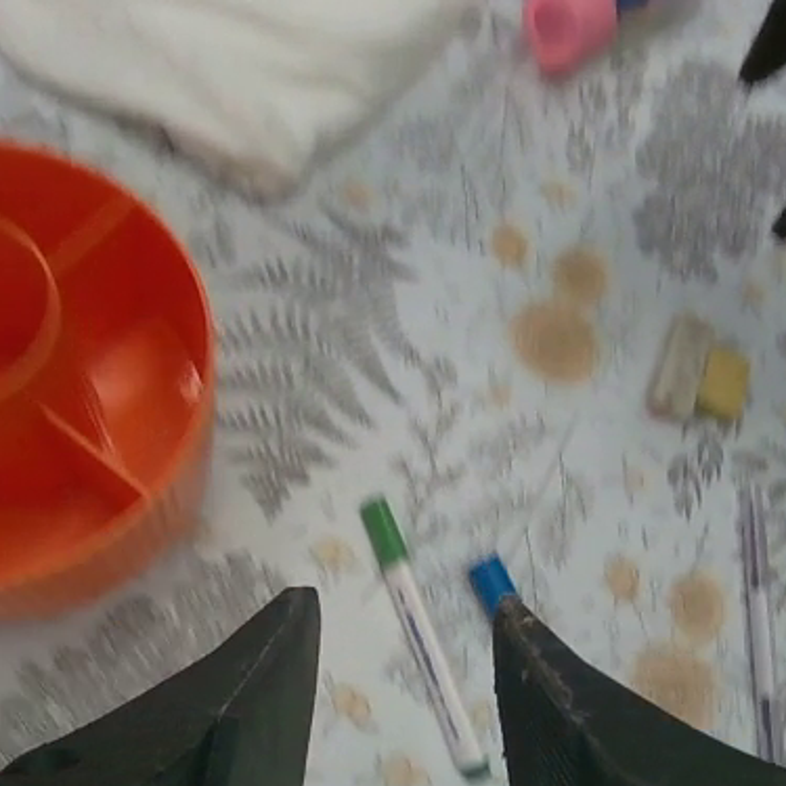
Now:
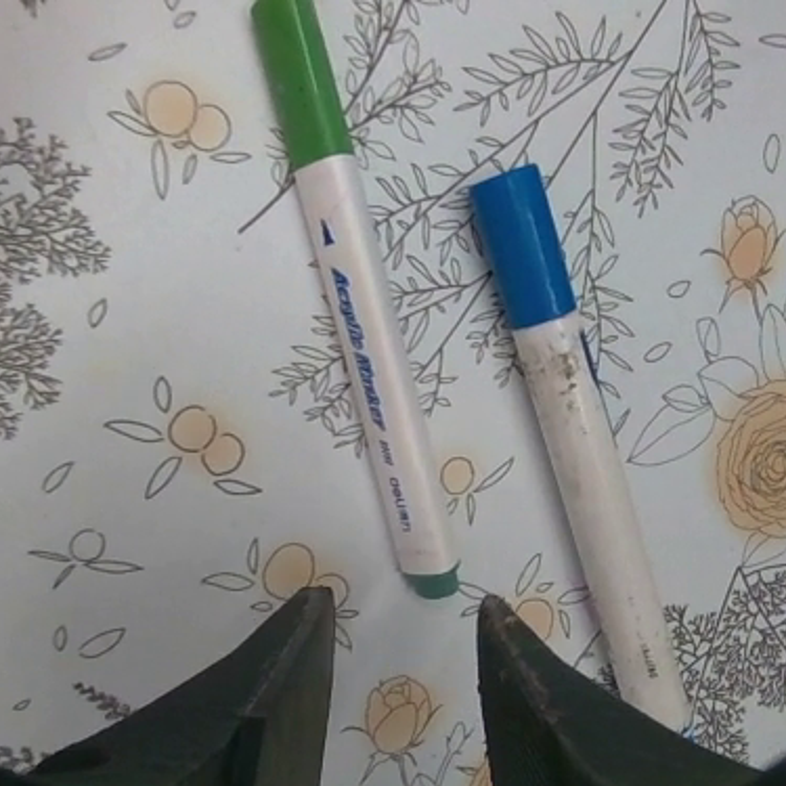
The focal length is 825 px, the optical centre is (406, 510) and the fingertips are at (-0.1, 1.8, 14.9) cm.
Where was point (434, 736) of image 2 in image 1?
out of view
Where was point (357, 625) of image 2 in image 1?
out of view
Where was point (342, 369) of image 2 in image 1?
[416, 662]
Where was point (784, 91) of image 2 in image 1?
[622, 502]
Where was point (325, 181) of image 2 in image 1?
[398, 571]
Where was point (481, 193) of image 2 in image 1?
[473, 572]
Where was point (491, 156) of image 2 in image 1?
[477, 554]
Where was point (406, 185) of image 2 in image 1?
[437, 572]
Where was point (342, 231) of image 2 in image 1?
[409, 595]
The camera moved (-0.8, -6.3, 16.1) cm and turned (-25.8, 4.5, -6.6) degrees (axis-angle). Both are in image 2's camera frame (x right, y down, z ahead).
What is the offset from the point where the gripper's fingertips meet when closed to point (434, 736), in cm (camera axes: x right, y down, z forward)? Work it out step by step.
Match in image 1: out of view, so can't triangulate
Estimated depth ≈ 19.7 cm
Right of the camera = (x − centre x) × depth ÷ focal length = (434 − 406) × 19.7 ÷ 825 = 0.7 cm
Down from the camera = (y − centre y) × depth ÷ focal length = (736 − 510) × 19.7 ÷ 825 = 5.4 cm
Offset = (right, down, depth) − fingertips = (0.7, 5.4, 19.7) − (-0.1, 1.8, 14.9) = (0.8, 3.6, 4.8) cm
Would closing now pinch that exact spot? no
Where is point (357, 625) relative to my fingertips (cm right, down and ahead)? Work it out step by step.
Match in image 1: out of view, so can't triangulate
Estimated depth ≈ 18.6 cm
Right of the camera = (x − centre x) × depth ÷ focal length = (357 − 406) × 18.6 ÷ 825 = -1.1 cm
Down from the camera = (y − centre y) × depth ÷ focal length = (625 − 510) × 18.6 ÷ 825 = 2.6 cm
Offset = (right, down, depth) − fingertips = (-1.1, 2.6, 18.6) − (-0.1, 1.8, 14.9) = (-1.0, 0.8, 3.7) cm
Would closing now pinch that exact spot? no
